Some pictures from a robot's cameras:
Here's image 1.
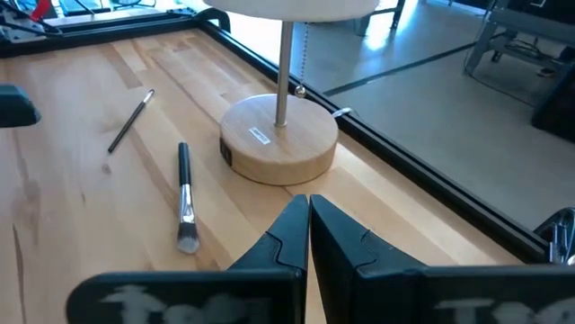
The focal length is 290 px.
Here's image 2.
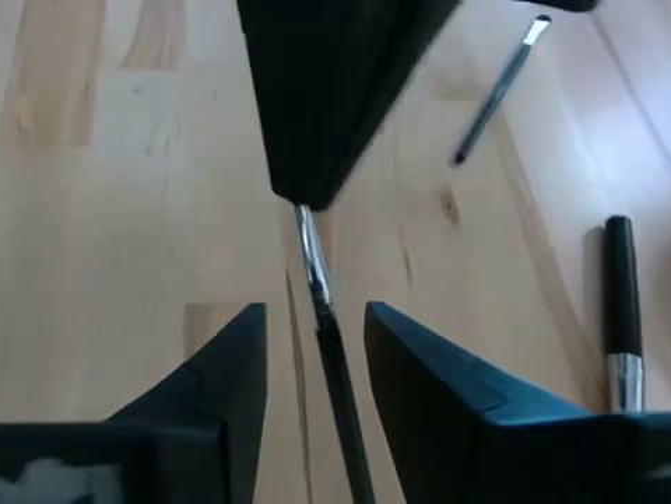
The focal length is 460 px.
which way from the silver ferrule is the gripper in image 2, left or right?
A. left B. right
A
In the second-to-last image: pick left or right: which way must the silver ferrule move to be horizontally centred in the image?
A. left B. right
B
